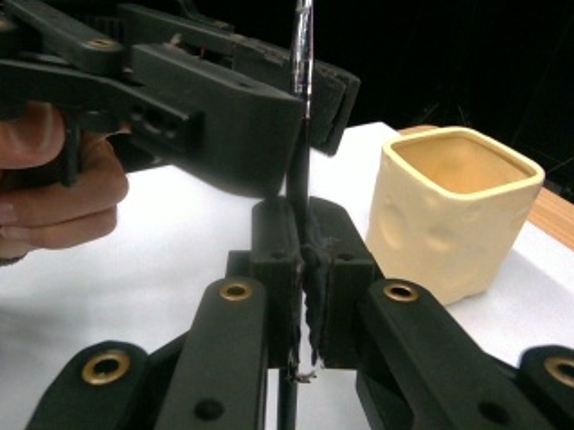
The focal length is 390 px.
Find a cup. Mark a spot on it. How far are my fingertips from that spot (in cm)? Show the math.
Where the fingertips would meet: at (287, 236), depth: about 11.2 cm
Cup: at (452, 209), depth: about 23.2 cm
Ahead = object depth - fingertip depth = 23.2 - 11.2 = 12.0 cm
Right of the fingertips: about 10.7 cm
Down from the fingertips: about -0.9 cm
Total distance = sqrt(ahead^2 + right^2 + down^2) = sqrt(12.0^2 + 10.7^2 + (-0.9)^2) = 16.1 cm
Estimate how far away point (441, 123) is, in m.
1.425
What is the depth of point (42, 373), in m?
0.269
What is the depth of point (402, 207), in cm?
26.5
